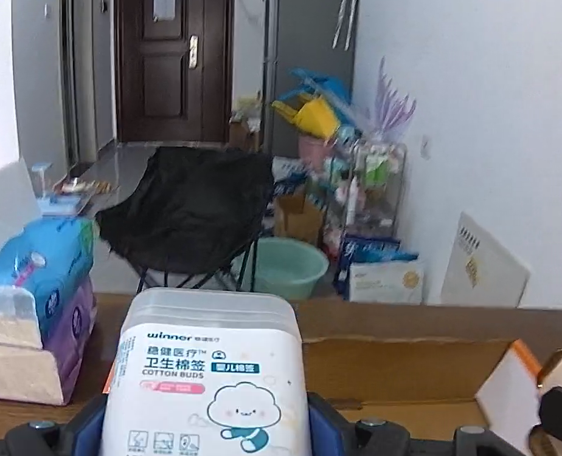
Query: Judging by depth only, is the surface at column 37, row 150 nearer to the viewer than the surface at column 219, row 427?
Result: no
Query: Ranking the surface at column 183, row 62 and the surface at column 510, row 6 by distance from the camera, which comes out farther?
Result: the surface at column 183, row 62
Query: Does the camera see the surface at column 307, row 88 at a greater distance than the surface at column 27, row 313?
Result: yes
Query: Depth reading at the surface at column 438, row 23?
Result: 5.3 feet
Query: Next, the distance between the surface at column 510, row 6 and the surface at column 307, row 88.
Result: 5.2 feet
